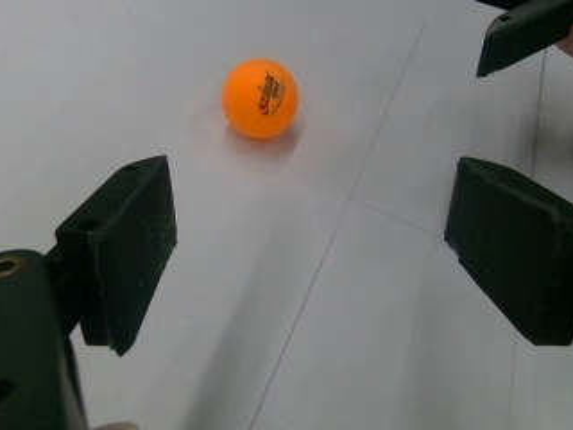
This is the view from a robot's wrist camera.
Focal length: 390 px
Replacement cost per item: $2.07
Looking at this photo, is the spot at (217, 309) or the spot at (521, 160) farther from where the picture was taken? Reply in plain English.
Between the spot at (217, 309) and the spot at (521, 160), the greater distance from the camera belongs to the spot at (521, 160).
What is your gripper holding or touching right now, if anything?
Nothing; the gripper is open.
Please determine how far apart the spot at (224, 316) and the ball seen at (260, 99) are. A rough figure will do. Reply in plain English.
Measured in 3D, the distance from the spot at (224, 316) to the ball seen at (260, 99) is 4 inches.
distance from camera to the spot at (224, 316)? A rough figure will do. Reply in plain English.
From where the picture was taken, the spot at (224, 316) is about 6 inches away.
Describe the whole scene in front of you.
I see a pale, smooth surface with thin dark lines running across it and an orange ball with dark printing resting on it. Dark gripper fingers reach in from the left and right sides, and another dark part shows at the top right corner.
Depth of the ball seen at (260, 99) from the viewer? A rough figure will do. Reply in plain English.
From where the picture was taken, the ball seen at (260, 99) is about 7 inches away.
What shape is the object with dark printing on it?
It is round, like a sphere.
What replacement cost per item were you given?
The replacement cost given is $2.07 per item.
